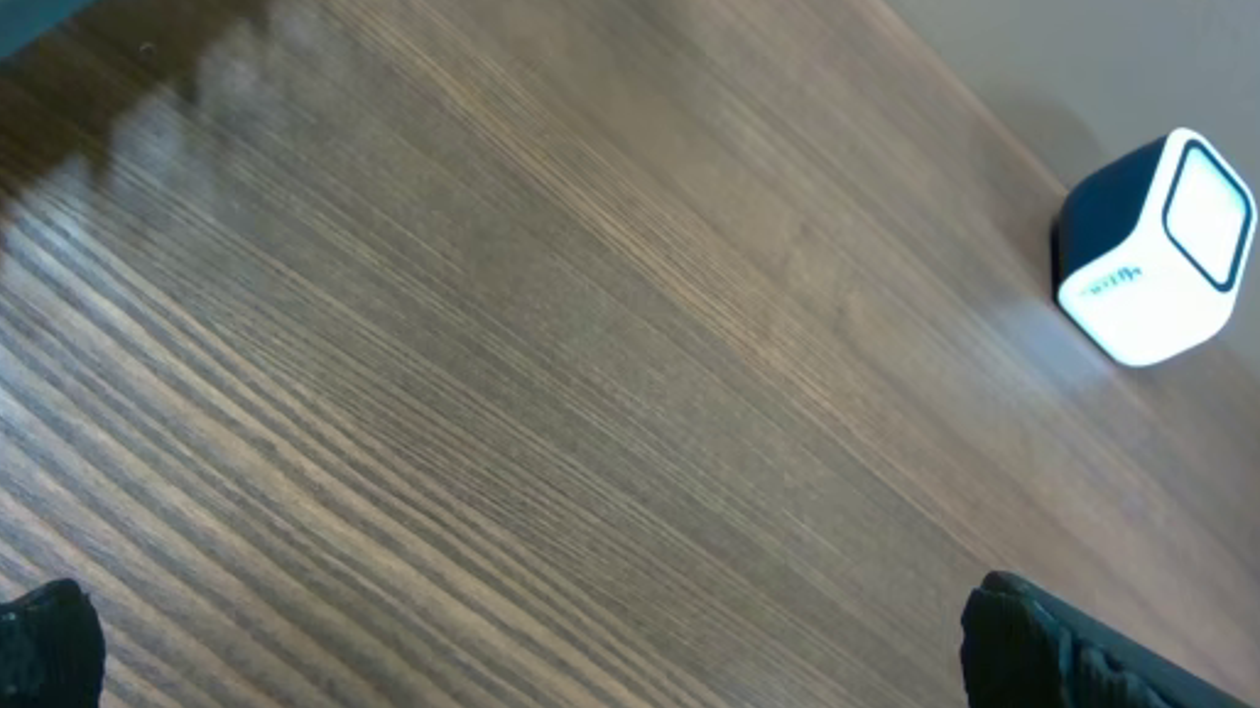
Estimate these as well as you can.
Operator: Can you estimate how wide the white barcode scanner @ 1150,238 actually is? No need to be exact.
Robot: 14 cm
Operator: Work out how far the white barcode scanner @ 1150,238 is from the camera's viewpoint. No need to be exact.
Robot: 46 cm
